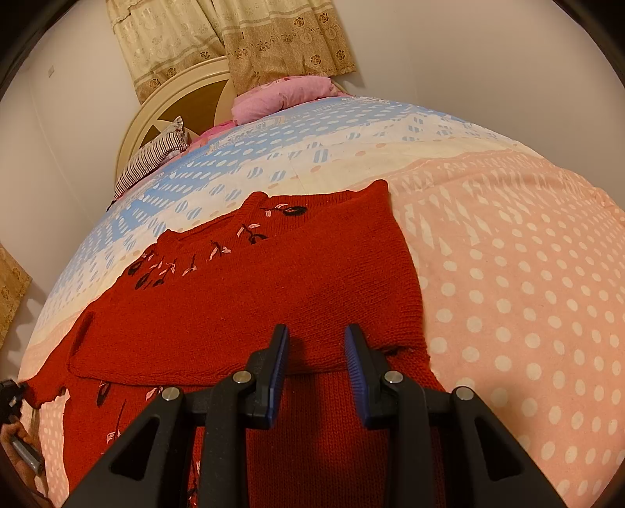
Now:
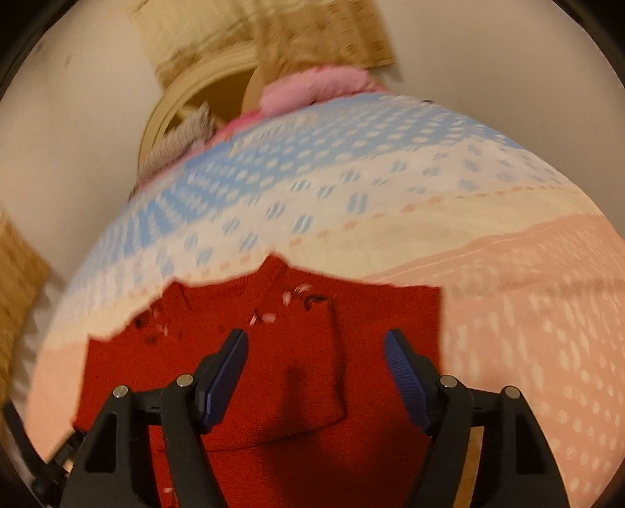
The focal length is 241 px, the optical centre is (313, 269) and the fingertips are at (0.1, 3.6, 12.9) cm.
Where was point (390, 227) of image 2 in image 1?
[347, 165]
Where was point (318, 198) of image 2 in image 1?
[290, 159]
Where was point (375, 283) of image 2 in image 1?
[337, 192]
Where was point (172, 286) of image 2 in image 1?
[166, 234]
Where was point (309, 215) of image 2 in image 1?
[283, 170]
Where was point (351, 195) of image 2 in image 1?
[315, 152]
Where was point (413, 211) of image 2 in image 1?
[365, 154]
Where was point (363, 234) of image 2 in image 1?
[326, 172]
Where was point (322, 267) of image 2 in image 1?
[295, 193]
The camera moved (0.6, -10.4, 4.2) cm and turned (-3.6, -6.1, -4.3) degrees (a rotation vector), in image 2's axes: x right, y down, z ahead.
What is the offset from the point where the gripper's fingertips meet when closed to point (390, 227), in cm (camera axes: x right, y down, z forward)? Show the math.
In image 1: (347, 165)
Lens distortion: too large to triangulate
Depth by eye ≈ 22.3 cm
Right of the camera ≈ 7.4 cm
Down from the camera ≈ -4.1 cm
Offset = (right, down, depth) - fingertips = (7.4, -4.1, 22.3) - (0.1, 3.6, 12.9) = (7.3, -7.7, 9.4) cm
Is that point where the fingertips would close? no
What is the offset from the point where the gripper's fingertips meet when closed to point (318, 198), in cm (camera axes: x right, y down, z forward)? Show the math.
In image 1: (290, 159)
Lens distortion: too large to triangulate
Depth by eye ≈ 29.6 cm
Right of the camera ≈ 0.6 cm
Down from the camera ≈ -9.0 cm
Offset = (right, down, depth) - fingertips = (0.6, -9.0, 29.6) - (0.1, 3.6, 12.9) = (0.5, -12.6, 16.7) cm
Is that point where the fingertips would close? no
